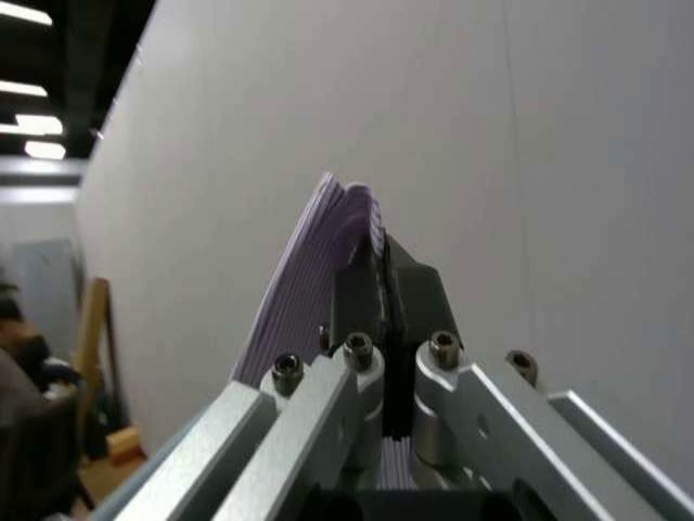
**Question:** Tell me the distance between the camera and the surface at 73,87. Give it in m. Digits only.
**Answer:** 4.25

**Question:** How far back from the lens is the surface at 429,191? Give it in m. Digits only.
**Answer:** 0.67

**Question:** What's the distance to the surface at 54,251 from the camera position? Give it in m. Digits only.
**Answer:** 3.80

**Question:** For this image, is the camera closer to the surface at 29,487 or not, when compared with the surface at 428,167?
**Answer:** Nope

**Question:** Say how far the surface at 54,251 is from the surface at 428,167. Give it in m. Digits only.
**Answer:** 4.57

